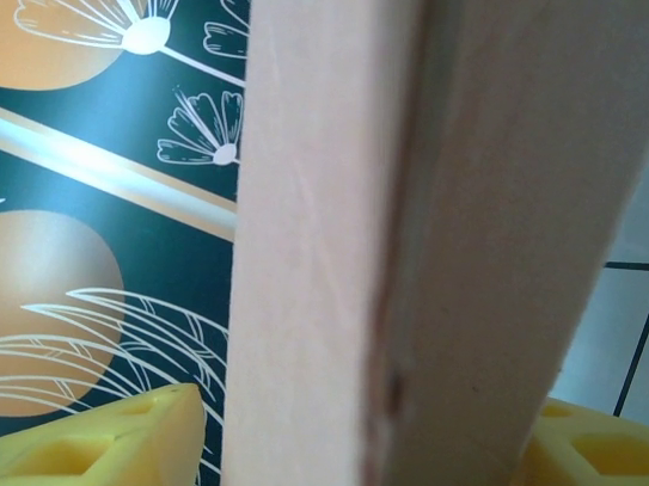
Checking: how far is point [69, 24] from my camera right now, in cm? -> 53.1 cm
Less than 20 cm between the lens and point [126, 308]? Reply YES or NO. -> NO
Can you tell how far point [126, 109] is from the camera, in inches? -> 21.1 in
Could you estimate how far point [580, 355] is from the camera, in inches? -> 10.1 in
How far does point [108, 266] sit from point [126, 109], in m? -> 0.179 m
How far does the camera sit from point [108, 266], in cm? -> 53.3 cm
